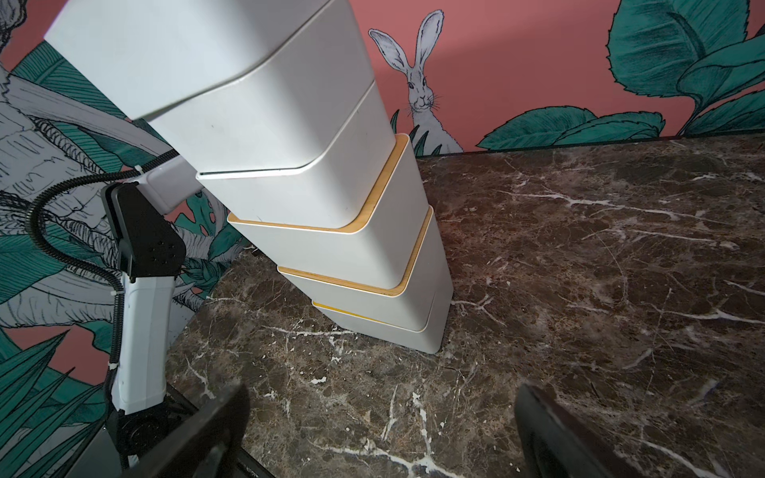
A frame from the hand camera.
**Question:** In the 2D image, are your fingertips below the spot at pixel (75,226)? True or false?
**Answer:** true

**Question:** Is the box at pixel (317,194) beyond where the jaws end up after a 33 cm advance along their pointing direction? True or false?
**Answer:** false

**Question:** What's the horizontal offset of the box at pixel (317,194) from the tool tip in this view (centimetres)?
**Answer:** left 4.9 cm

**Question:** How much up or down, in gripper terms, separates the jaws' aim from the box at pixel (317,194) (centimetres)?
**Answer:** up 2.9 cm

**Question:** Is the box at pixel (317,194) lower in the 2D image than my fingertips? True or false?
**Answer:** false

